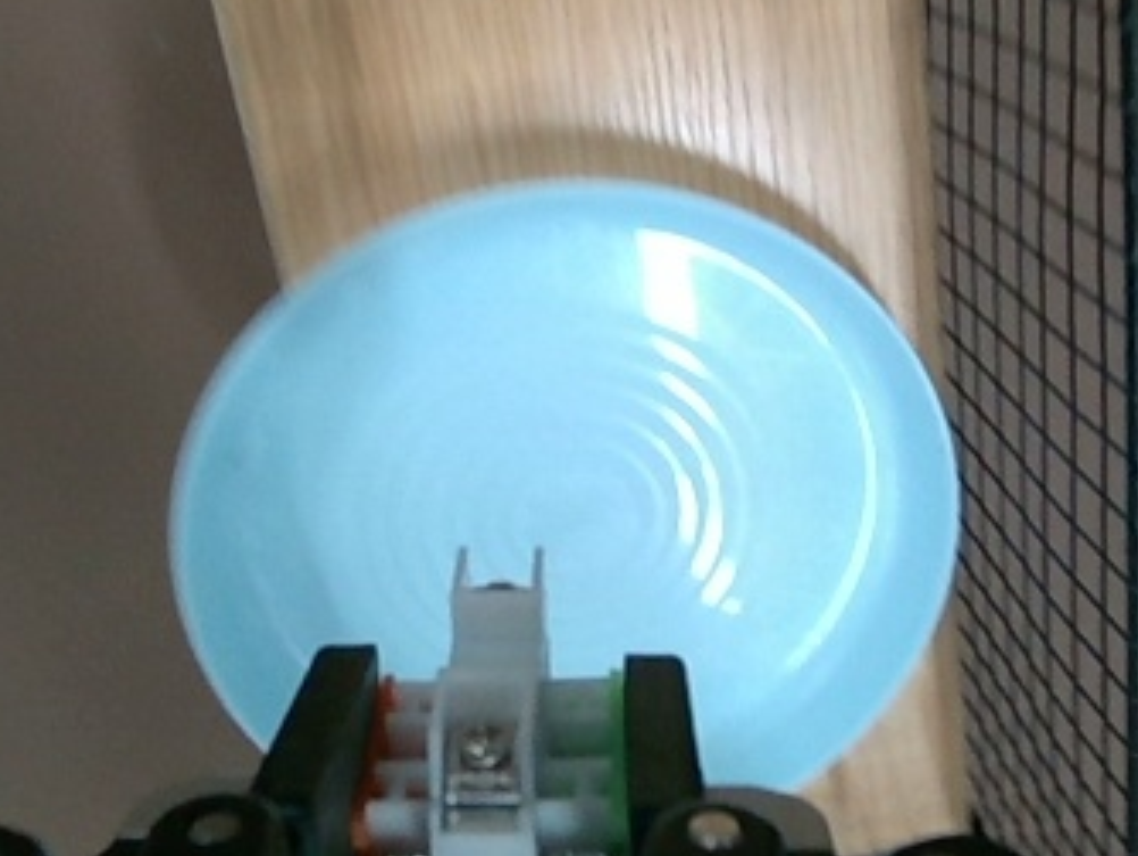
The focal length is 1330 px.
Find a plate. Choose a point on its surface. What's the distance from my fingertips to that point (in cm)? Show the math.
Where the fingertips would meet: pixel (496, 776), depth ≈ 16.4 cm
Plate: pixel (625, 380), depth ≈ 31.3 cm
Ahead = object depth - fingertip depth = 31.3 - 16.4 = 14.9 cm
Right of the fingertips ≈ 2.1 cm
Down from the fingertips ≈ -3.8 cm
Total distance = sqrt(ahead^2 + right^2 + down^2) = sqrt(14.9^2 + 2.1^2 + (-3.8)^2) = 15.5 cm
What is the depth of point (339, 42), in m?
0.285
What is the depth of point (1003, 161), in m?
0.468
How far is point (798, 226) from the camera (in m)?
0.309
